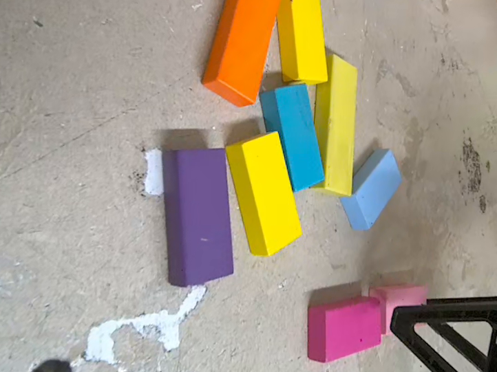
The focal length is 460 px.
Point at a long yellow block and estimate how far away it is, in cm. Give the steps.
Location: (334, 95)
Opposite edges: (332, 193), (337, 55)
Size in the image = sqrt((337 - 332)**2 + (193 - 55)**2) = 138 px
Real size ~ 9.1 cm
Depth = focal length * real size / size in the image = 460 * 9.1 / 138 = 30.3 cm
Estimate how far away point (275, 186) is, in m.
0.264
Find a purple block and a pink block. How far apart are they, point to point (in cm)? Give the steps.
Purple block: at (193, 168), depth ~ 22.4 cm
Pink block: at (343, 322), depth ~ 29.2 cm
Difference across the image ~ 12.5 cm
Depth difference = 29.2 - 22.4 = 6.8 cm
Straight-line distance = sqrt(difference across the image**2 + depth difference**2) = sqrt(12.5**2 + 6.8**2) = 14.2 cm
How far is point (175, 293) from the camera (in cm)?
22.5
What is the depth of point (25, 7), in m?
0.190
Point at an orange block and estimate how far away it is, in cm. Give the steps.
Location: (234, 73)
Opposite edges: (221, 18), (272, 32)
Size in the image = sqrt((272 - 221)**2 + (32 - 18)**2) = 53 px
Real size ~ 3.2 cm
Depth = focal length * real size / size in the image = 460 * 3.2 / 53 = 27.8 cm
